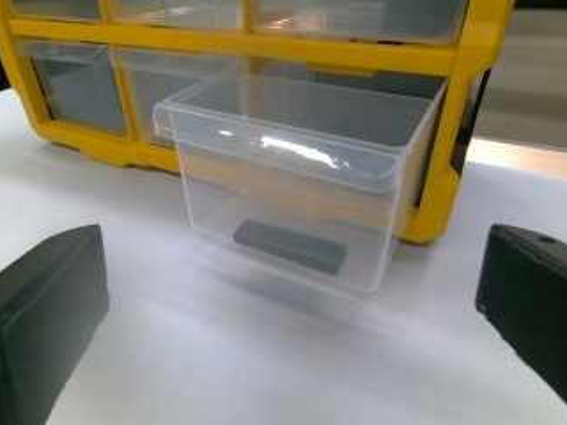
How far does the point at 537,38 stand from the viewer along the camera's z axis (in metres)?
1.12

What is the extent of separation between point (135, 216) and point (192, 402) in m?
0.15

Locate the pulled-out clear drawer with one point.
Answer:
[298,177]

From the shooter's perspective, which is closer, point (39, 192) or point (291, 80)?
point (291, 80)

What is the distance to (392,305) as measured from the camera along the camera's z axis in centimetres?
21.1

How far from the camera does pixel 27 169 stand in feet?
1.11

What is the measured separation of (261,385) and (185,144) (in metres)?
0.12

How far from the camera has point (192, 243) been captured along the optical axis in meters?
0.25

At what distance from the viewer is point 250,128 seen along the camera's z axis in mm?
158

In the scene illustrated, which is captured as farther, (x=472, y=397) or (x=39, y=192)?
(x=39, y=192)

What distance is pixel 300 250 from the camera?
0.19 metres

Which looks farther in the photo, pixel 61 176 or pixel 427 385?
pixel 61 176

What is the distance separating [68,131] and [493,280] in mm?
372

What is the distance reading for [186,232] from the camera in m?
0.26

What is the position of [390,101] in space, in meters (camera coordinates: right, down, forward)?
(0.055, -0.057, 0.203)

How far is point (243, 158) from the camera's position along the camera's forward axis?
0.579 feet

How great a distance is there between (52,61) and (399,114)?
0.31 m

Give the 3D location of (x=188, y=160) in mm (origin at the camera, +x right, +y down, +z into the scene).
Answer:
(-49, -27, 196)
